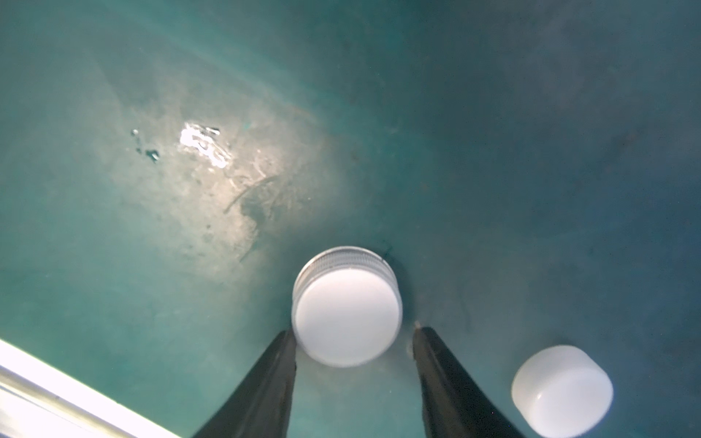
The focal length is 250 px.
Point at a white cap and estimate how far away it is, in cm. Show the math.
Position in the image: (347, 302)
Endpoints: (292, 306), (401, 306)
Span in the image = 401 − 292 = 109 px
True span ≈ 3.8 cm
Depth = focal length × true span ÷ span in the image = 250 × 3.8 ÷ 109 = 8.7 cm
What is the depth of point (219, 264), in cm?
8.9
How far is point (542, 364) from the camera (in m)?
0.11
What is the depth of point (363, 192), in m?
0.09
